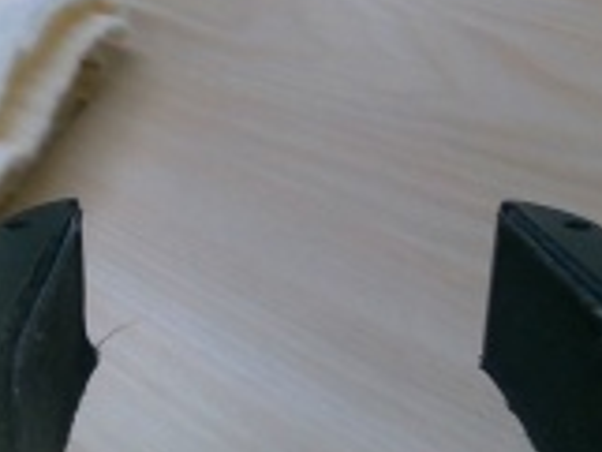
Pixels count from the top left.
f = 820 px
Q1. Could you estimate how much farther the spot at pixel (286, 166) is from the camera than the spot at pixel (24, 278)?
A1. About 13.0 cm.

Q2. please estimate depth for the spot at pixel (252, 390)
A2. About 17.4 cm.

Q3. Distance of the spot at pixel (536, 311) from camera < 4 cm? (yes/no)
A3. No.

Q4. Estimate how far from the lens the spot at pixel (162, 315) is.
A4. About 18.8 cm.

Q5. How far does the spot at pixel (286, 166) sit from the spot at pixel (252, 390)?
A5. About 6.2 cm.

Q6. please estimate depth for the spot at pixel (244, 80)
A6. About 23.0 cm.

